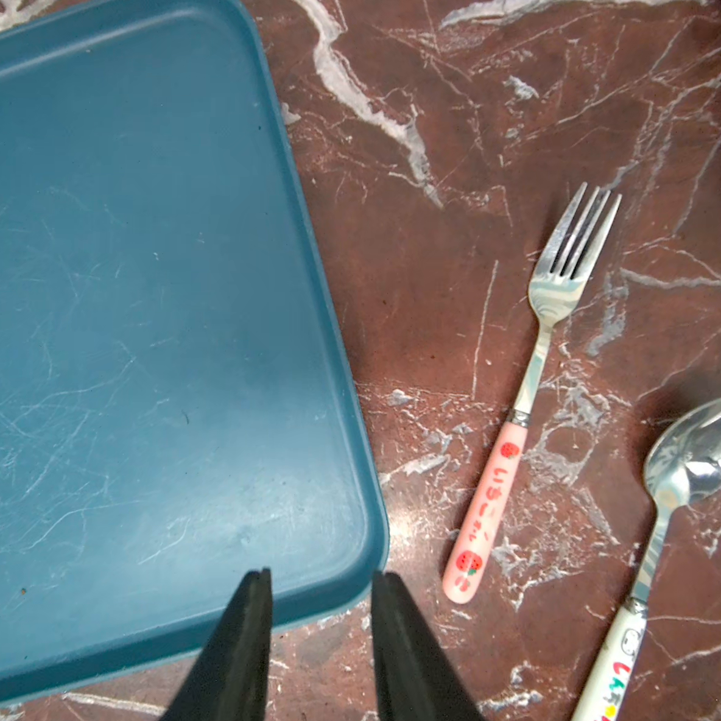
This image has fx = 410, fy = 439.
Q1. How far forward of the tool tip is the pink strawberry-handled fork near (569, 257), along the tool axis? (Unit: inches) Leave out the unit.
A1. 4.9

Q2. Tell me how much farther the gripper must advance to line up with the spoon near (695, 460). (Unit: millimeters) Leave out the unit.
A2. 77

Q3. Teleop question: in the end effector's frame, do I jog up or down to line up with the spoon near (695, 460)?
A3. down

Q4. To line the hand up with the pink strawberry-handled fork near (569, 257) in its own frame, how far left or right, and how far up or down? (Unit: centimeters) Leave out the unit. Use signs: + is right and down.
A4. [11.2, -4.4]

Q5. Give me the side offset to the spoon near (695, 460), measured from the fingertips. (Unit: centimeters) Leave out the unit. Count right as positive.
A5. 16.0

